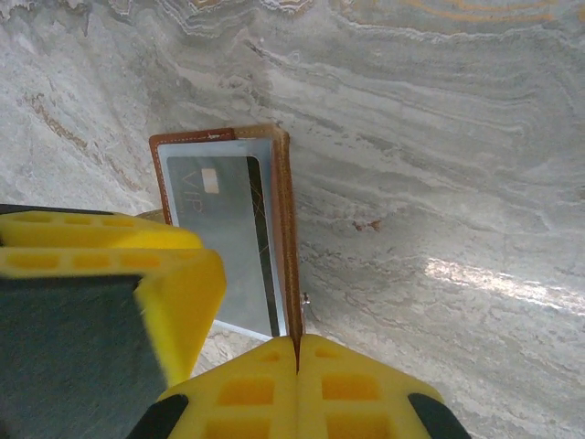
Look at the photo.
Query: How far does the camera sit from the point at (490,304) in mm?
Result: 129 millimetres.
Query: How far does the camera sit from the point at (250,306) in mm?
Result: 182 millimetres.
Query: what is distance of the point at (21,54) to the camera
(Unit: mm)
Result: 236 millimetres.
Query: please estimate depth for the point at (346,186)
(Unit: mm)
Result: 143 millimetres.
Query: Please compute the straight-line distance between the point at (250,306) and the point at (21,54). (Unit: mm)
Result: 229 millimetres.
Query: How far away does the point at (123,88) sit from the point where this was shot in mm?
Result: 194 millimetres.
